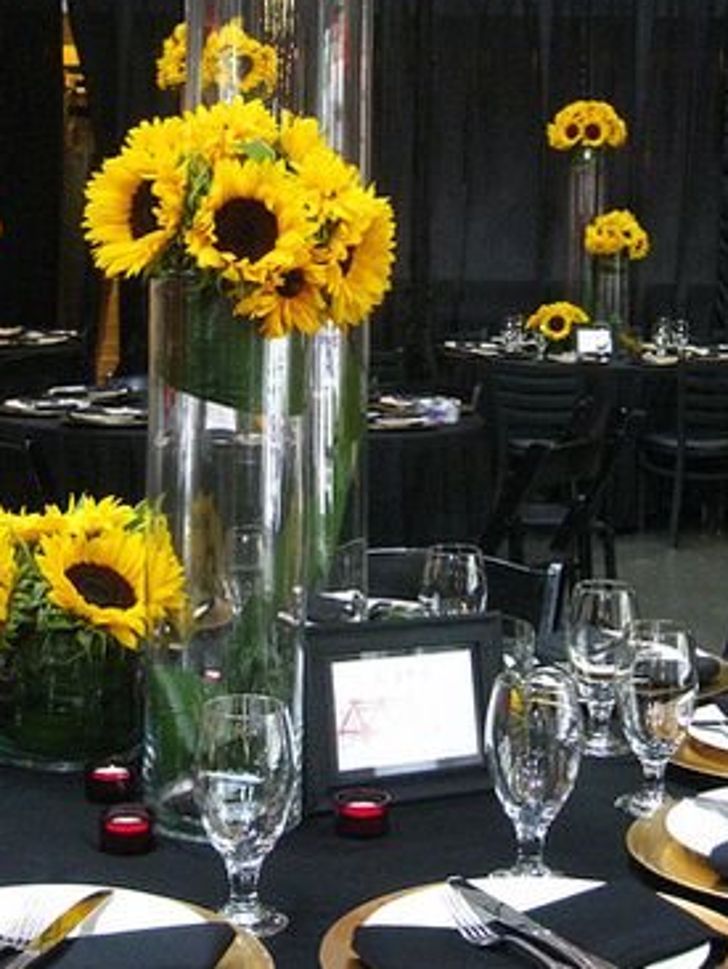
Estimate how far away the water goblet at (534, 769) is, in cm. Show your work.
Edges: (534, 664), (534, 876)
Physical size ≈ 19.2 cm
Size in pixels = 876 - 664 = 212 px
Focal length ≈ 1730 px
Depth = focal length · physical size / size in pixels = 1730 · 19.2 / 212 = 156.7 cm
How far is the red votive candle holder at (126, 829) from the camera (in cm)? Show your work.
Edges: (99, 830), (153, 830)
Physical size ≈ 5.4 cm
Size in pixels = 153 - 99 = 54 px
Depth = focal length · physical size / size in pixels = 1730 · 5.4 / 54 = 173.0 cm
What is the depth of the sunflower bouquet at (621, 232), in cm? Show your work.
Edges: (583, 238), (649, 238)
Physical size ≈ 34.8 cm
Size in pixels = 649 - 583 = 66 px
Depth = focal length · physical size / size in pixels = 1730 · 34.8 / 66 = 912.2 cm
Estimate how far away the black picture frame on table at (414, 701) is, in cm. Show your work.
Edges: (302, 663), (502, 663)
Physical size ≈ 21.8 cm
Size in pixels = 502 - 302 = 200 px
Depth = focal length · physical size / size in pixels = 1730 · 21.8 / 200 = 188.6 cm
